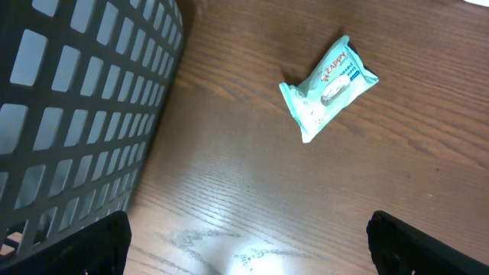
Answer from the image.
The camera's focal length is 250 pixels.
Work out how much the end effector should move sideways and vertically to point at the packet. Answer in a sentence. Lining up the fingers on the packet means moving them 11.4 cm right and 0.5 cm up.
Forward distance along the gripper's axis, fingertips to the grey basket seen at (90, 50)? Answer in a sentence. The axial distance from the jaws to the grey basket is 9.4 cm.
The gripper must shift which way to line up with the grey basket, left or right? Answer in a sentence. The side of the gripper that the grey basket is on is the left.
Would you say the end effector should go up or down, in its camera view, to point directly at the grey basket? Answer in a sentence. Going by the hand-eye camera, the hand must shift toward the grey basket up.
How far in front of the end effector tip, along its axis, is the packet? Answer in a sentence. For the fingertips to be even with the packet, the arm must advance 22.7 cm.
